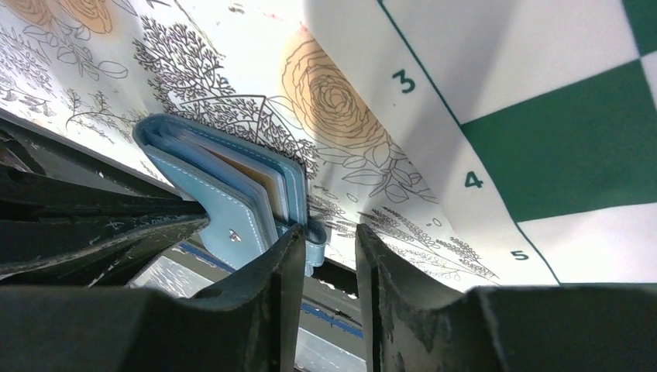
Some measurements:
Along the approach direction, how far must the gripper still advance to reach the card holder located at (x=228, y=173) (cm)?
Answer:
1.0 cm
